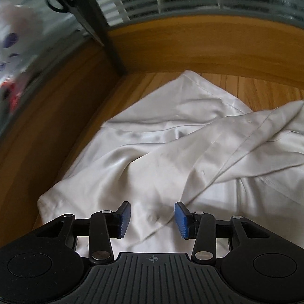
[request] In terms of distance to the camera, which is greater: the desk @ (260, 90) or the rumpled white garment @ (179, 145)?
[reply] desk
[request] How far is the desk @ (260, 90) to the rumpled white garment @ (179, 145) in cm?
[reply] 18.0
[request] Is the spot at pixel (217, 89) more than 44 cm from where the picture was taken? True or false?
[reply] False.
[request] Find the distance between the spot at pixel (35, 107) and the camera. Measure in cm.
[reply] 23.0
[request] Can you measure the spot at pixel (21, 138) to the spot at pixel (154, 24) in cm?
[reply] 28.2
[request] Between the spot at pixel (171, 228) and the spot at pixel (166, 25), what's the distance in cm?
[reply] 29.0
